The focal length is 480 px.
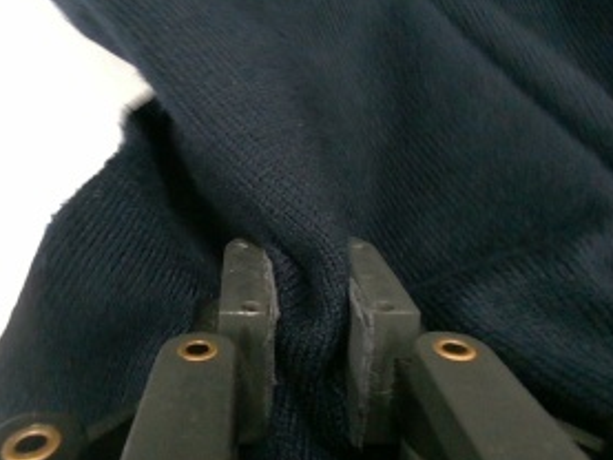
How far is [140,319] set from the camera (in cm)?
8.9

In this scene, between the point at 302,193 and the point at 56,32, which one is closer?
the point at 302,193

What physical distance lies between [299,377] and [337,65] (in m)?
0.087

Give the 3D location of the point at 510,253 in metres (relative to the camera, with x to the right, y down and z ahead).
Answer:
(0.041, 0.005, 0.103)

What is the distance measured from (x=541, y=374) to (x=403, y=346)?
1.11 inches

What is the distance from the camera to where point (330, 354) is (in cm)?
8.5

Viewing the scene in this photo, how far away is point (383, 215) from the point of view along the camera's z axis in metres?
0.118

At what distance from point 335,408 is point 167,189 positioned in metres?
0.059

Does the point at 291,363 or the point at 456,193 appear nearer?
the point at 291,363

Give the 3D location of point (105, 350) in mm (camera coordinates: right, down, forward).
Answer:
(-38, 23, 87)

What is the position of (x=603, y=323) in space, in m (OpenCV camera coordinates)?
(0.054, 0.017, 0.093)

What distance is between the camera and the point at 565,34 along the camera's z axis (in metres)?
0.148

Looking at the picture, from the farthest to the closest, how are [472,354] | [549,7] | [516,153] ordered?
[549,7]
[516,153]
[472,354]

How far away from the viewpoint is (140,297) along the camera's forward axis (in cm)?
9.0

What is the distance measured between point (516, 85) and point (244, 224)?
0.086 m

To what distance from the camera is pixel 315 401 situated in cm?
8.4

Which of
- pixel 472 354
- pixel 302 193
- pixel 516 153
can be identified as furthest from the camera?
pixel 516 153

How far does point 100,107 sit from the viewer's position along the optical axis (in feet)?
0.481

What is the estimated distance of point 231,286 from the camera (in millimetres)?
82

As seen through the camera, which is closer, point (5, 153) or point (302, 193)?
point (302, 193)

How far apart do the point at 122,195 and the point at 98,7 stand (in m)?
0.042

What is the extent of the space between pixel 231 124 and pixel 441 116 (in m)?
0.058

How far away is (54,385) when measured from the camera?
0.084 metres
